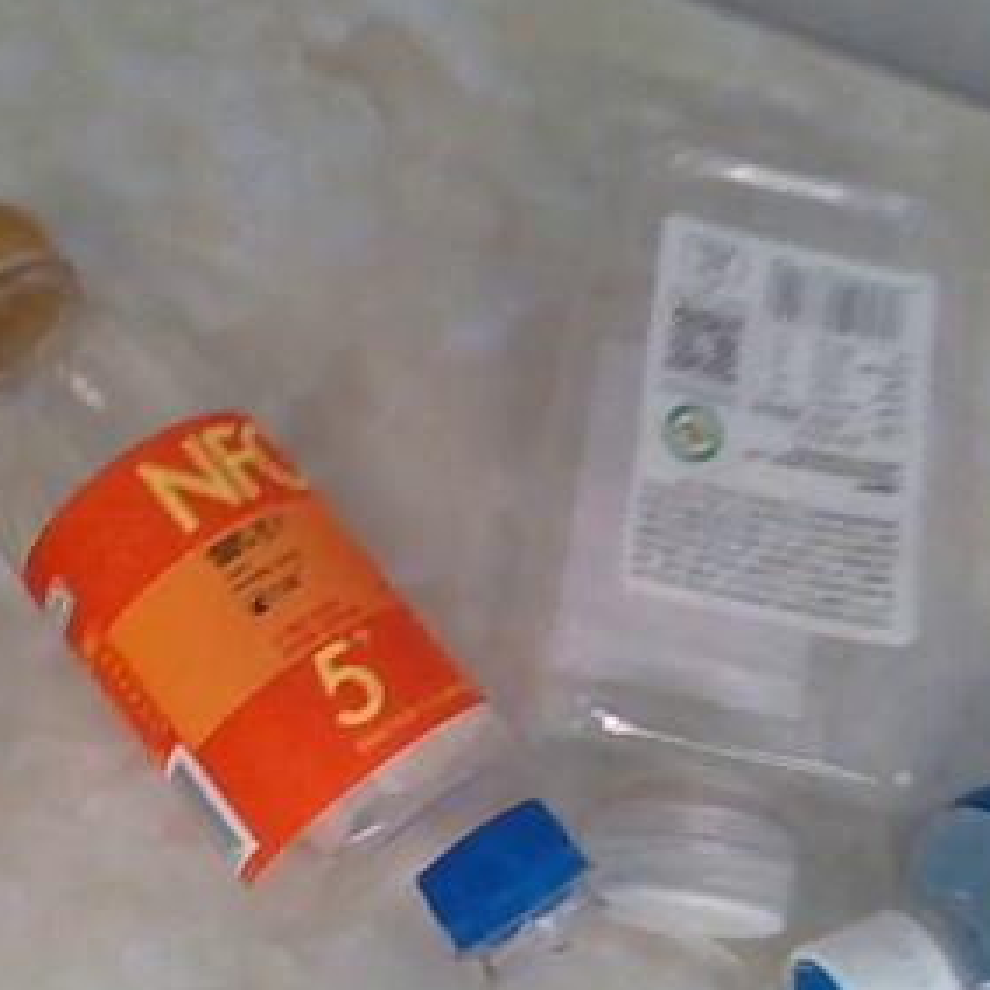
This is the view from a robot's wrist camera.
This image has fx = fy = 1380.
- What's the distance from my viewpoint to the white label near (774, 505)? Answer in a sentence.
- That's 27.4 centimetres.
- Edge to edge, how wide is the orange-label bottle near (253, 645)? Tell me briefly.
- Approximately 7.4 centimetres.
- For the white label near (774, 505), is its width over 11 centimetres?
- No
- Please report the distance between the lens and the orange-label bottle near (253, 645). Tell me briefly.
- Roughly 24.3 centimetres from the viewpoint.
